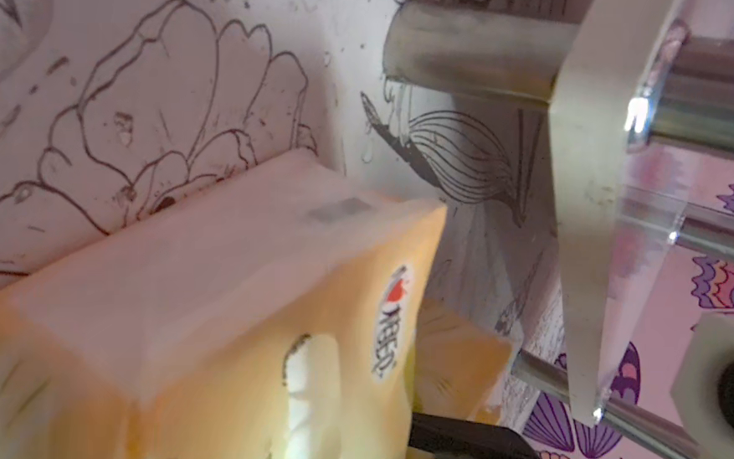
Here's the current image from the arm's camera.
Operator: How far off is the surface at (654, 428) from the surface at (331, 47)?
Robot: 19.4 inches
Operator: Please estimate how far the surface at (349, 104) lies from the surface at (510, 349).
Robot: 5.4 inches
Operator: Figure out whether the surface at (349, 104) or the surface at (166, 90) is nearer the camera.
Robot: the surface at (166, 90)
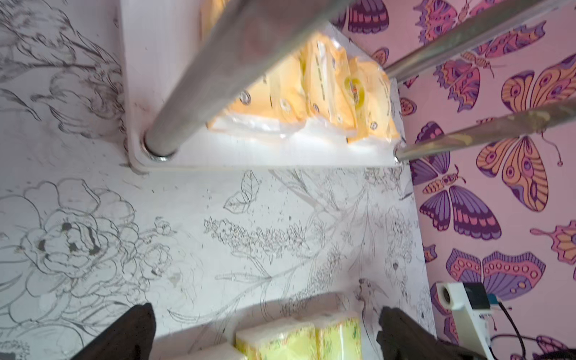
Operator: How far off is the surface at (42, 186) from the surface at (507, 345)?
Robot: 33.8 inches
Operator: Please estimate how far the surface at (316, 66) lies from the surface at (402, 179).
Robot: 18.4 inches
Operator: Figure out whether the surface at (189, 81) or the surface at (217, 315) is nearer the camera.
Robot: the surface at (189, 81)
